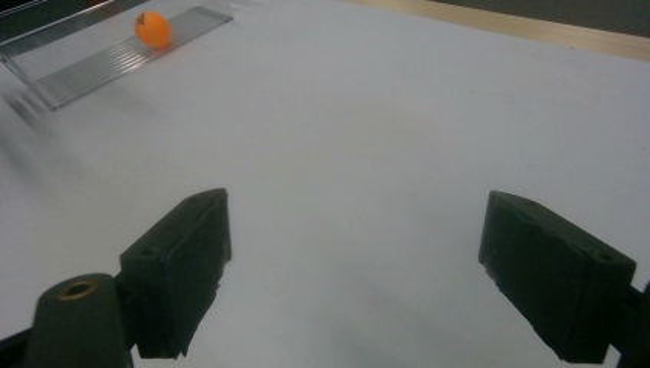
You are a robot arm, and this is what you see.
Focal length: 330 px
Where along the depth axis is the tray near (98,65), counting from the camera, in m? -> The tray near (98,65) sits about 0.409 m away.
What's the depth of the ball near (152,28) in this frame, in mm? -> Approximately 395 mm.
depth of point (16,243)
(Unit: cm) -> It's roughly 23.8 cm from the lens.
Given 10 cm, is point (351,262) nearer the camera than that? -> no
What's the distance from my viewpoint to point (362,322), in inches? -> It's roughly 7.0 in from the lens.
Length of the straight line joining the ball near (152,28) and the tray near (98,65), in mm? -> Around 85 mm.
